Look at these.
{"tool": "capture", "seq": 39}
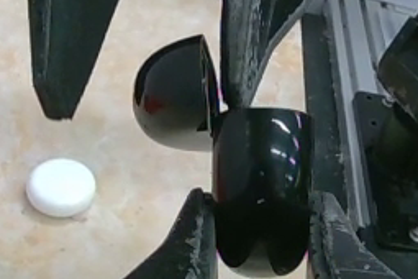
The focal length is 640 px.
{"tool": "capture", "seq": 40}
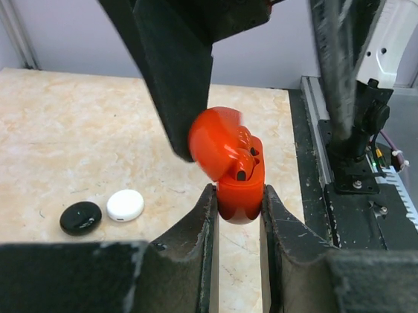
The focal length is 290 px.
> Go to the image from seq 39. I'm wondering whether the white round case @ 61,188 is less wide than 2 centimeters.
no
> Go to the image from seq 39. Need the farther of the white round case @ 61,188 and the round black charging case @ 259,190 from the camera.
Of the white round case @ 61,188 and the round black charging case @ 259,190, the more distant from the viewpoint is the white round case.
